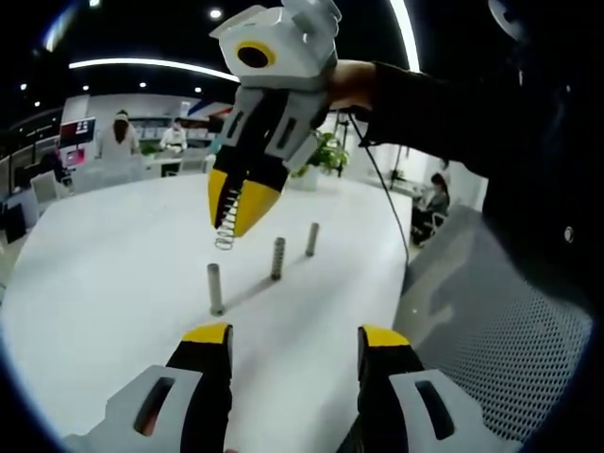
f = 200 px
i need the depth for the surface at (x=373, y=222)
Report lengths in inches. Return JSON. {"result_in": 24.9}
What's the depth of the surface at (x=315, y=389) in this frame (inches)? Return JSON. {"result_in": 5.0}
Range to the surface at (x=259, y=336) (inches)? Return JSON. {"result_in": 6.9}
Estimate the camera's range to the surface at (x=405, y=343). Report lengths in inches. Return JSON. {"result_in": 3.1}
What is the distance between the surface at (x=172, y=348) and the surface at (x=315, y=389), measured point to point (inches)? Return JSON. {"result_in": 5.2}
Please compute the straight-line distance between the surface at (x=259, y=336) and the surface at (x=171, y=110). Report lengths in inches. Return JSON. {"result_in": 181.1}
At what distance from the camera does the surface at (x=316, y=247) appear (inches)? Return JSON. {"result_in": 15.1}
